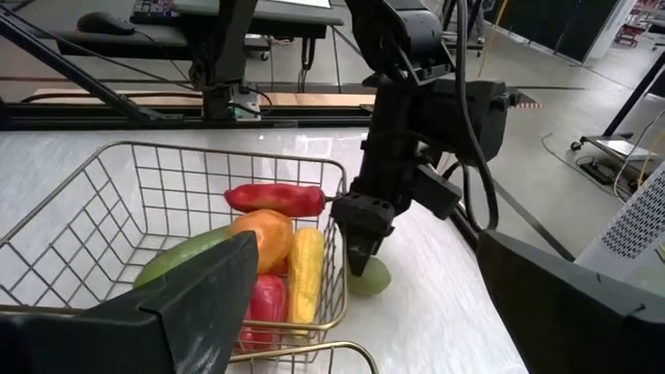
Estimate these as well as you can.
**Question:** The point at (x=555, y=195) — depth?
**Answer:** Close to 2282 millimetres.

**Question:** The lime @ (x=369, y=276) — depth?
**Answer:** Close to 405 millimetres.

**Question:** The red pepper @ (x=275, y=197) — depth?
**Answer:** Close to 365 millimetres.

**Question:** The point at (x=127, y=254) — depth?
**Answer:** Close to 415 millimetres.

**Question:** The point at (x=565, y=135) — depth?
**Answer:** Close to 3065 millimetres.

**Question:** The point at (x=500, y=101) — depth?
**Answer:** Close to 301 millimetres.

